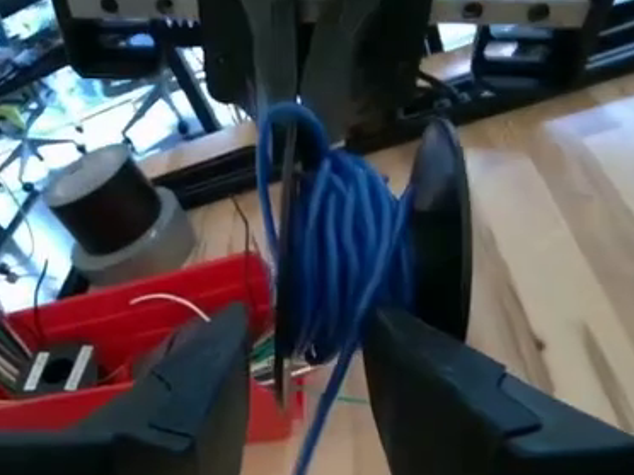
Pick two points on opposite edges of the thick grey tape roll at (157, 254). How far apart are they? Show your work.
Actual size ≈ 12.6 cm
Edge pixels: (91, 282), (186, 215)
Size in pixels = √((186 - 91)² + (282 - 215)²) = 116 px
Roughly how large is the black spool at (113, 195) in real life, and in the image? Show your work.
Actual size ≈ 9.6 cm
Edge pixels: (67, 227), (143, 175)
Size in pixels = √((143 - 67)² + (227 - 175)²) = 92 px
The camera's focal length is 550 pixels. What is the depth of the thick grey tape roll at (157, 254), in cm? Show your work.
Distance = focal length · actual size / size in pixels = 550 · 12.6 / 116 = 59.7 cm
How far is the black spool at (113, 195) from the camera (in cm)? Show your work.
Distance = focal length · actual size / size in pixels = 550 · 9.6 / 92 = 57.4 cm
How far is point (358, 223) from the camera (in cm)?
12.3
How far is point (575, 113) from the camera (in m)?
0.520
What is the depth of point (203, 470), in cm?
6.7
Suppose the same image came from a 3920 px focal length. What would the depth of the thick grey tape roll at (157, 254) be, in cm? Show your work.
Distance = focal length · actual size / size in pixels = 3920 · 12.6 / 116 = 425.8 cm
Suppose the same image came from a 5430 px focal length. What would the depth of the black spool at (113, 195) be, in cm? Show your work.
Distance = focal length · actual size / size in pixels = 5430 · 9.6 / 92 = 566.6 cm
